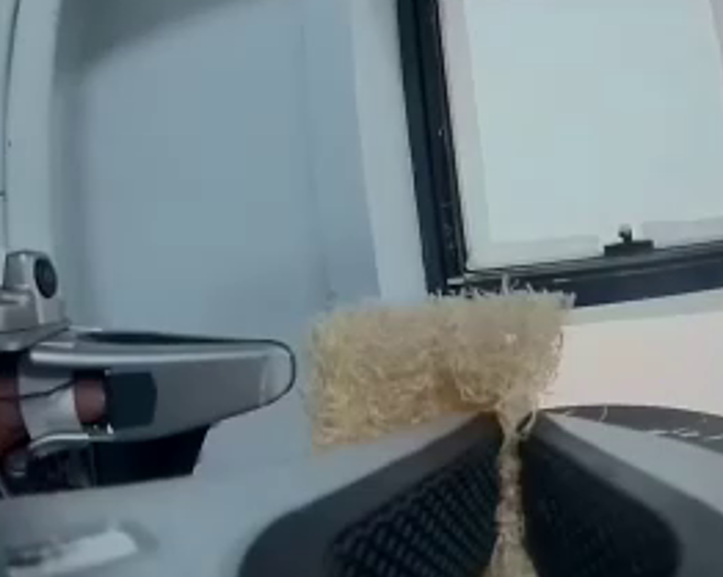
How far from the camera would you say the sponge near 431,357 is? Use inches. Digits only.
4.4
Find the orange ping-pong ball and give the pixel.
No orange ping-pong ball in view
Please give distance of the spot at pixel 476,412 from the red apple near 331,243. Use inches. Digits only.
Red apple not found
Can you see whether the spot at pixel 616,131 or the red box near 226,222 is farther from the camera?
Not found
